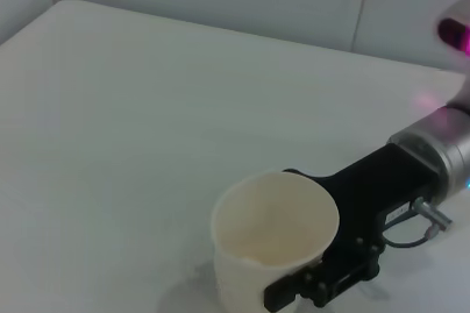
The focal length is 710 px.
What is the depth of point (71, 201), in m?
0.55
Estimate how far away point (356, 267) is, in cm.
41.4
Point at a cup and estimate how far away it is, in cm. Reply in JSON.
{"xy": [273, 248], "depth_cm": 45.4}
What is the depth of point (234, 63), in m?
0.80
